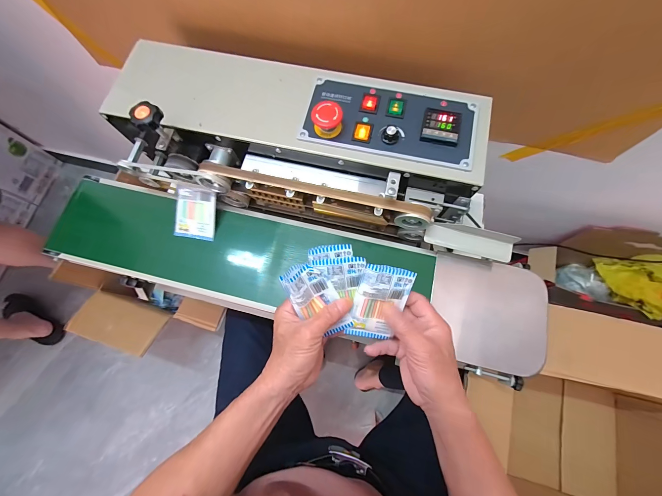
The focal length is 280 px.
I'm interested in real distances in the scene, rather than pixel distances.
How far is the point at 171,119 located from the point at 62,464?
122.7 cm

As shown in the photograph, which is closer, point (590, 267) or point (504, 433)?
point (504, 433)

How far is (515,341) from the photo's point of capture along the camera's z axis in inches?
16.29

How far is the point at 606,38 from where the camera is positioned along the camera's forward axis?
1.649 feet

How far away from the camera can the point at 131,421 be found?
3.147 ft

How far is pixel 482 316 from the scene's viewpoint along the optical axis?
1.446ft

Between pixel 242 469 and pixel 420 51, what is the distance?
2.899ft

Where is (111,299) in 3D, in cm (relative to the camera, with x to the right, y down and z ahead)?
(-64.2, 15.1, 82.2)

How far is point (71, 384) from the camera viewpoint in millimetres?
999

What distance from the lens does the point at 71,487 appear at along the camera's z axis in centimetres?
89.7

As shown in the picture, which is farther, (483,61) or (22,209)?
(22,209)

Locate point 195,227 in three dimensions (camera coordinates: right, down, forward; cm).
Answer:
(-22.0, -3.2, 45.5)

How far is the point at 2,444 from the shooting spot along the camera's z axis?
3.106 ft

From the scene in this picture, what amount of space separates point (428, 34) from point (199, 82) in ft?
1.846

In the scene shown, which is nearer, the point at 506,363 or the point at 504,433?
the point at 506,363

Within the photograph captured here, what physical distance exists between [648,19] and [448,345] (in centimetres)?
62.2

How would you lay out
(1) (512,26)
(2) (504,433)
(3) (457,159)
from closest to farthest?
1. (3) (457,159)
2. (2) (504,433)
3. (1) (512,26)

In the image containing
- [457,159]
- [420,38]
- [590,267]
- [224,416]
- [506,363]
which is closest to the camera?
[224,416]

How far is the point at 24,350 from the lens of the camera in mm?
966

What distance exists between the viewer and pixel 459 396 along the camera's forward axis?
0.965 ft

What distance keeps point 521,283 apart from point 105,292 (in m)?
1.040

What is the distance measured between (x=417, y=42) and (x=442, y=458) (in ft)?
2.697

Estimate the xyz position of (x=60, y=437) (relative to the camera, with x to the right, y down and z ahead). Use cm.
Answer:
(-95.6, 67.1, 98.9)
